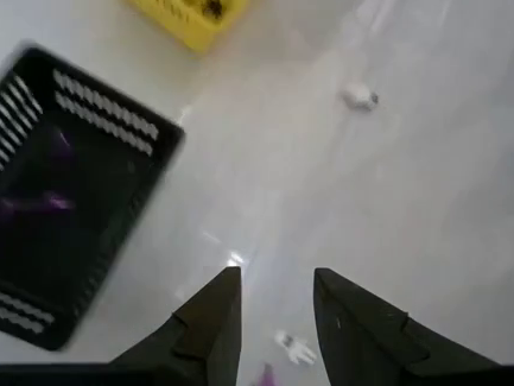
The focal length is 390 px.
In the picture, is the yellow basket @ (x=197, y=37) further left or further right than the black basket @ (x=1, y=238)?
Right
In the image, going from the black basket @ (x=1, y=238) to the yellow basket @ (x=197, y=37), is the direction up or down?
Up
